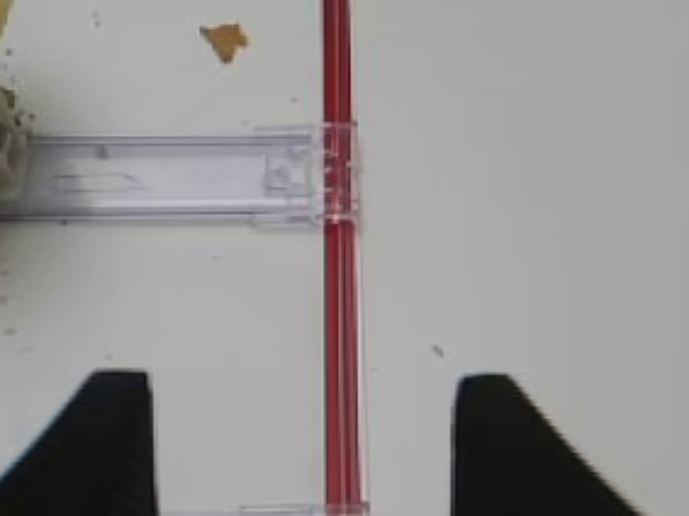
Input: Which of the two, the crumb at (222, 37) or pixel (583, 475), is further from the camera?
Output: the crumb at (222, 37)
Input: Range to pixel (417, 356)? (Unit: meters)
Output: 0.374 m
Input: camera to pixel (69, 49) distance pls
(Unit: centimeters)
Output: 43.7 cm
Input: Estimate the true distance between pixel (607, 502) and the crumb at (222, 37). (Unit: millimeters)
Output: 367 mm
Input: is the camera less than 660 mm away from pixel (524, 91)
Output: yes
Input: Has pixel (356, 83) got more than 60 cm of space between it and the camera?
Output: no
